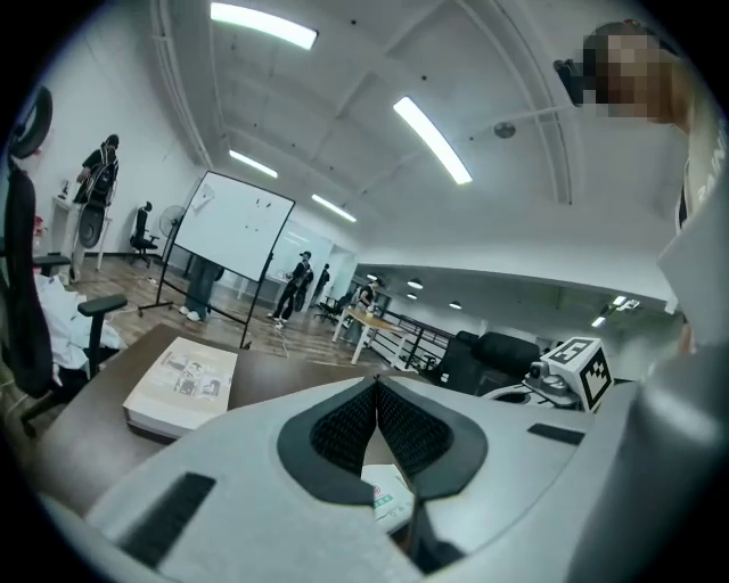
Relative to the camera, the whiteboard located at (234,227) sits at a depth of 1.4 metres.
Relative to the camera, point (431,137) sits at a depth of 1.4 metres.
Relative to the camera, point (424,218) sits at a depth of 3.8 metres.
Relative to the camera, point (276,154) sits at a depth of 3.4 metres.
Relative to the camera, point (232,290) sits at a depth of 3.8 metres.
Relative to the camera, point (351,169) sits at a depth of 3.6 metres.
In the comparison between point (350,335) and point (519,211), the closer to the camera is point (519,211).
In the real scene, the whiteboard located at (234,227) and point (424,218) are separated by 3.8 metres, point to point.
